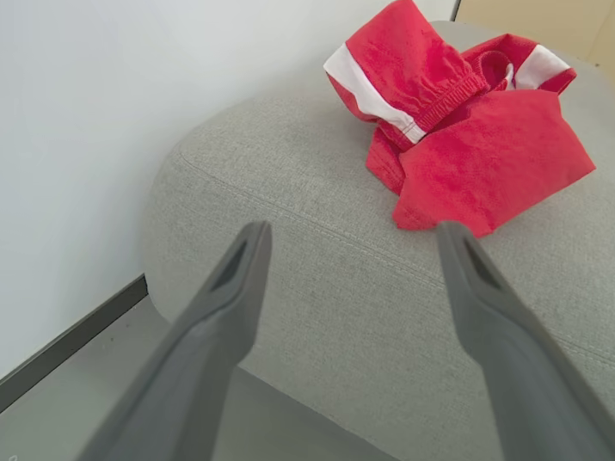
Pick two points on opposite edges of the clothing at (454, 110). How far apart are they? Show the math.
Real span ≈ 18.9 cm
Edge pixels: (367, 155), (559, 57)
Span in the image = √((559 - 367)² + (155 - 57)²) = 216 px
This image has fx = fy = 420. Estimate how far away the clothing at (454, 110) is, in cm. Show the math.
Distance = focal length × real span / span in the image = 420 × 18.9 / 216 = 36.7 cm
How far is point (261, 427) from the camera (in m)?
0.52
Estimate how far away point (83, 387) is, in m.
0.52
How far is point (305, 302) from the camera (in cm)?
37.7
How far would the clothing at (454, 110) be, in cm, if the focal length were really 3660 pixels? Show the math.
Distance = focal length × real span / span in the image = 3660 × 18.9 / 216 = 320.2 cm
